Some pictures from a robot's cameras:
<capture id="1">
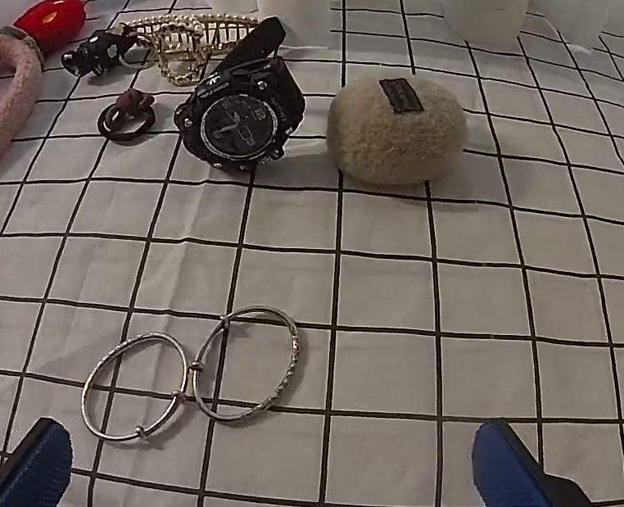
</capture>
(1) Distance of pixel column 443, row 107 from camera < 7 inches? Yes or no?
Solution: no
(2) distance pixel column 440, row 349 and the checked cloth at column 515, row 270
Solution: about 2.4 inches
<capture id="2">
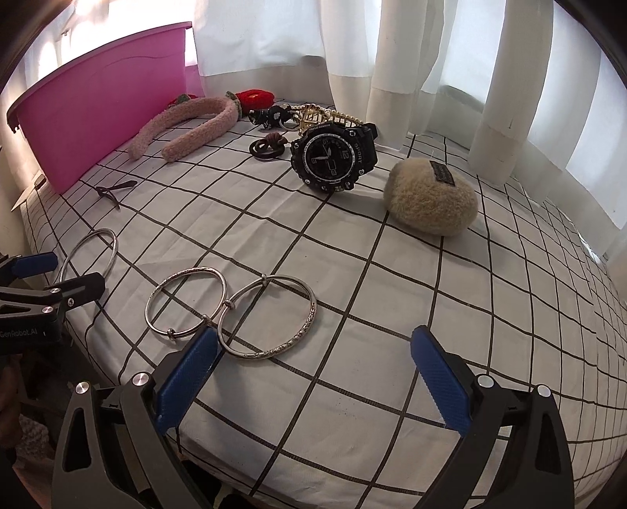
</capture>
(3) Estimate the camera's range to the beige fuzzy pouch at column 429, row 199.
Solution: about 5.5 inches
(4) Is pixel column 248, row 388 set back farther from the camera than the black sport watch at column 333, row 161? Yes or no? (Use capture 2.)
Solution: no
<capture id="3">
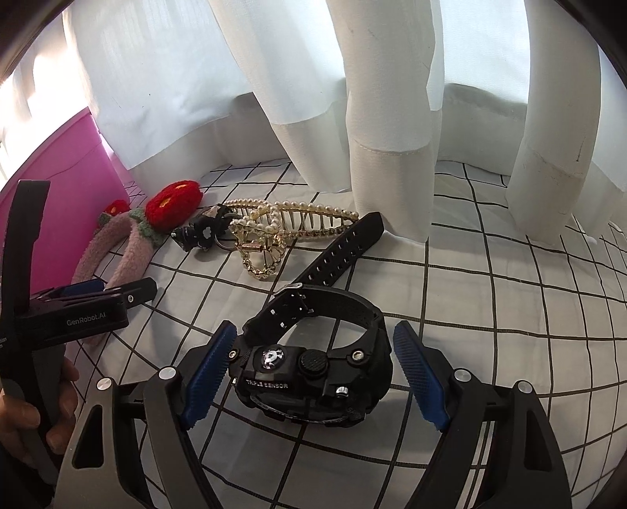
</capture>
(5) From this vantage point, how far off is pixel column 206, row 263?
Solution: about 6.9 inches
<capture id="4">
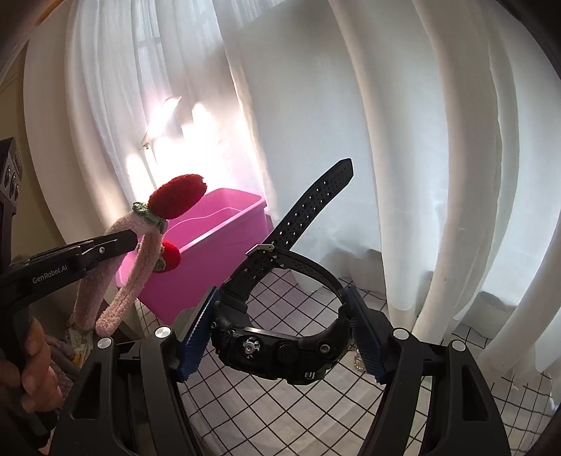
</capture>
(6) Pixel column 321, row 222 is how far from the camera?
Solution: about 15.3 inches
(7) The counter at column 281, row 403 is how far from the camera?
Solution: about 10.0 inches
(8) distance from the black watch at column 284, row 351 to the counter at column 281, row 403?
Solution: about 10.2 inches
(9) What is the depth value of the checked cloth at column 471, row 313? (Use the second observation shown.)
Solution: about 5.0 inches
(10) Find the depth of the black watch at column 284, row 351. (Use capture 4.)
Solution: about 3.4 inches
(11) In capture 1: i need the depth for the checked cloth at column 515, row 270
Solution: about 9.3 inches
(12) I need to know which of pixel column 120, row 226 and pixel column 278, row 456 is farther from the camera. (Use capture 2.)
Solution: pixel column 120, row 226
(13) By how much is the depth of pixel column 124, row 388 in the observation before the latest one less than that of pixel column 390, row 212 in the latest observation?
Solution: 6.4 inches
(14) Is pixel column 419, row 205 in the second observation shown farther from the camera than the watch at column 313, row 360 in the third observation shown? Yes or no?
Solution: yes
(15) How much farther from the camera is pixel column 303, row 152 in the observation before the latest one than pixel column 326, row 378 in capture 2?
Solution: 2.7 inches
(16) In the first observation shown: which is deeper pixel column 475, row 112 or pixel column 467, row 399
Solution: pixel column 475, row 112
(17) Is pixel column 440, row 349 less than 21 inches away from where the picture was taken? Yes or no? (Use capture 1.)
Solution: yes
